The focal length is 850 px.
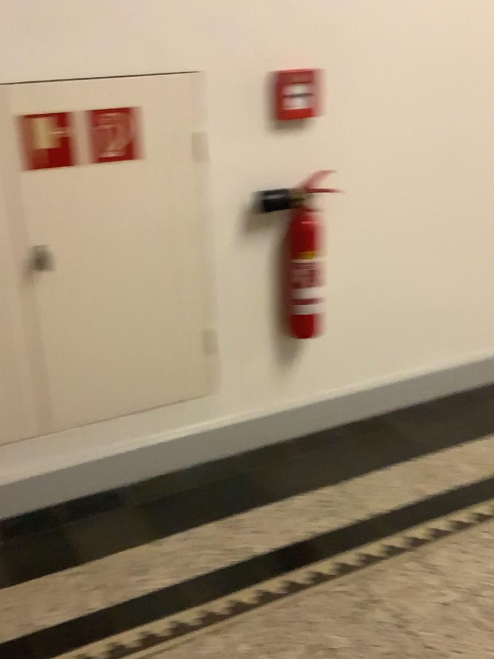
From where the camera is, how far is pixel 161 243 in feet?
7.98

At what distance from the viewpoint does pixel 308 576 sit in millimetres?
2224

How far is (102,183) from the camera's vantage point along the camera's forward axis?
231 cm

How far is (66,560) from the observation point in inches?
91.0

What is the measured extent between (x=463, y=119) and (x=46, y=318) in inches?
56.1

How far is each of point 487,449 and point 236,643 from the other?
1209 millimetres

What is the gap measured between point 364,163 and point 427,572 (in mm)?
1218

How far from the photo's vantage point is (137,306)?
2466mm

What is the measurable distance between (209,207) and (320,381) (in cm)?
73

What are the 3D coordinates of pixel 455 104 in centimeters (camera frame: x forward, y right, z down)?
(265, 65, -70)

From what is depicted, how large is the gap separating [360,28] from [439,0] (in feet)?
0.89

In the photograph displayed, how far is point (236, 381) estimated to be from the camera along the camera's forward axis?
2.68m

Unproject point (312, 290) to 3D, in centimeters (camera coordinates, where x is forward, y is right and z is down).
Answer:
(268, 21, -12)

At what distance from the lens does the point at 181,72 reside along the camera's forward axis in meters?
2.29

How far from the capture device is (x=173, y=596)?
2161 millimetres

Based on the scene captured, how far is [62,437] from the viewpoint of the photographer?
251 centimetres

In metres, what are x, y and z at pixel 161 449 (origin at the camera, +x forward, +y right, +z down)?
(2.64, -0.27, 0.37)

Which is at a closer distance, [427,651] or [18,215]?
[427,651]

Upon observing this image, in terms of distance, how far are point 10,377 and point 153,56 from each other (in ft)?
3.14
